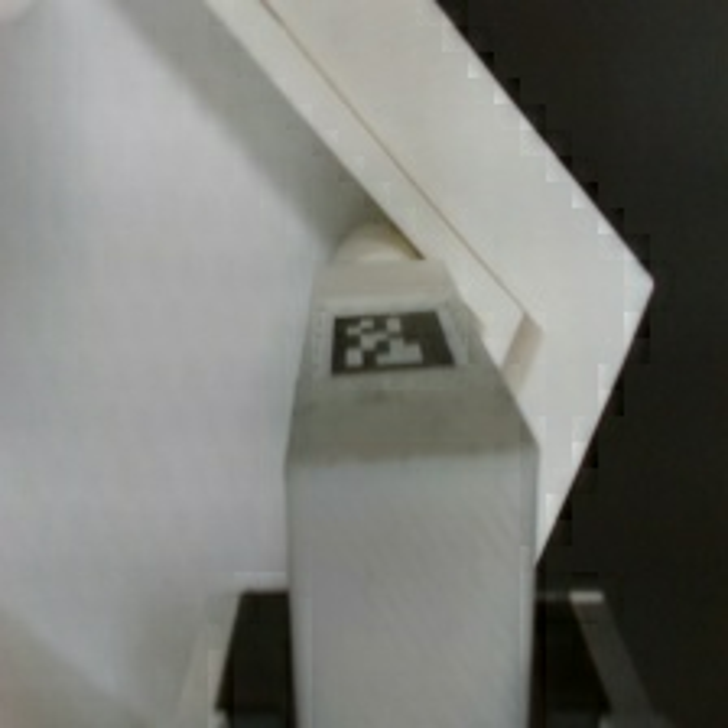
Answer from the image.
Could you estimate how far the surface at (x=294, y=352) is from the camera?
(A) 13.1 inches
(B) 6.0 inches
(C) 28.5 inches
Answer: B
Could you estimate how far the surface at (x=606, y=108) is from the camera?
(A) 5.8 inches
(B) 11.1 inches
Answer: A
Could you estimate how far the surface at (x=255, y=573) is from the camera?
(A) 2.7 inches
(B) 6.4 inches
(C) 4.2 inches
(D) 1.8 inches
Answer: B
